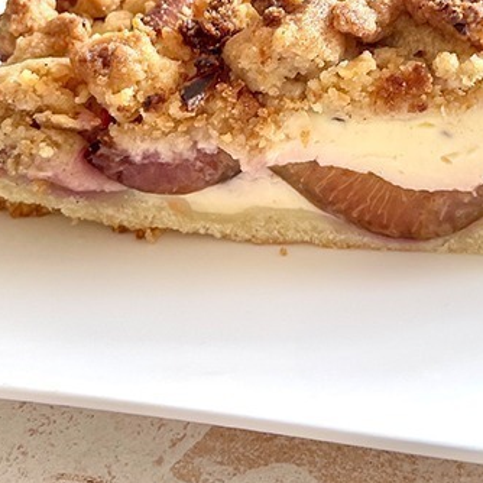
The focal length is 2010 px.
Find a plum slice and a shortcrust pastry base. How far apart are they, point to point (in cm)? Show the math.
Plum slice: at (386, 203), depth ≈ 36.7 cm
Shortcrust pastry base: at (269, 220), depth ≈ 37.0 cm
Offset in the image plane ≈ 2.2 cm
Depth offset = 37.0 - 36.7 = 0.3 cm
Straight-line distance = √(offset in the image plane² + depth offset²) = √(2.2² + 0.3²) = 2.2 cm
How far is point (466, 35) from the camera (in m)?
0.362
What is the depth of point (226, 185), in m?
0.368
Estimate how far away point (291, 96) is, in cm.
36.3
